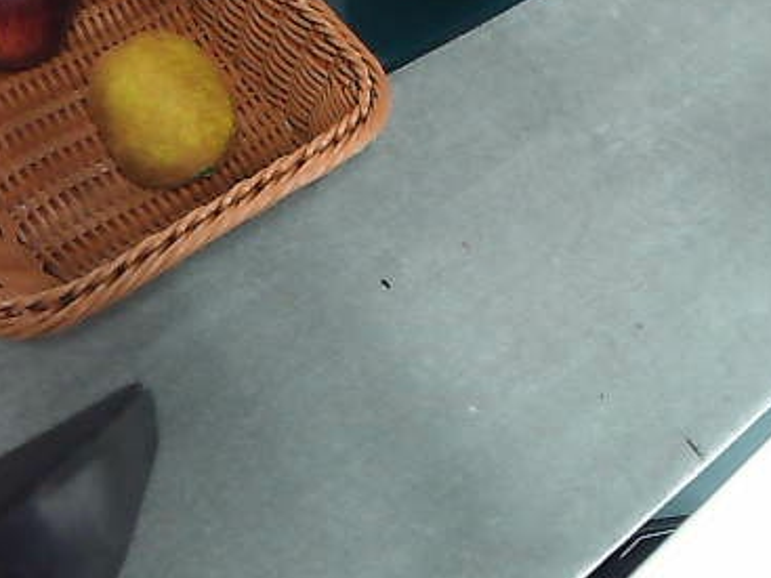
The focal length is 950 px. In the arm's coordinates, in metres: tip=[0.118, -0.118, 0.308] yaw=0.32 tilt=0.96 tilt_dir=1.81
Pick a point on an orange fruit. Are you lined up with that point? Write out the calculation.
Orange fruit: at (158, 106)
Where the gripper would land if it went straight down: below the image
Error right in the image ≈ -0.131 m
Error up in the image ≈ 0.211 m
Image right, in the arm's axes = (cos(yaw), sin(yaw)) = (cos(0.32), sin(0.32)) = (0.949, 0.315)
Image up, in the arm's axes = (-sin(yaw), cos(yaw)) = (-0.315, 0.949)
Move = error right × image right + error up × image up = -0.131 × (0.949, 0.315) + 0.211 × (-0.315, 0.949) = (-0.191, 0.159) m
Goal = tip + move = (0.118, -0.118) + (-0.191, 0.159) = (-0.073, 0.041) m
Distance to move = √((-0.191)² + 0.159²) = 0.249 m
Lined up (within 0.02 m)? 0.249 ≥ 0.02, so no
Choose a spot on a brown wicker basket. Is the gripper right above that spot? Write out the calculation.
Brown wicker basket: at (36, 238)
Where the gripper would land if it went straight down: below the image
Error right in the image ≈ -0.184 m
Error up in the image ≈ 0.169 m
Image right, in the arm's axes = (cos(yaw), sin(yaw)) = (cos(0.32), sin(0.32)) = (0.949, 0.315)
Image up, in the arm's axes = (-sin(yaw), cos(yaw)) = (-0.315, 0.949)
Move = error right × image right + error up × image up = -0.184 × (0.949, 0.315) + 0.169 × (-0.315, 0.949) = (-0.228, 0.102) m
Goal = tip + move = (0.118, -0.118) + (-0.228, 0.102) = (-0.110, -0.016) m
Distance to move = √((-0.228)² + 0.102²) = 0.250 m
Lined up (within 0.02 m)? 0.250 ≥ 0.02, so no
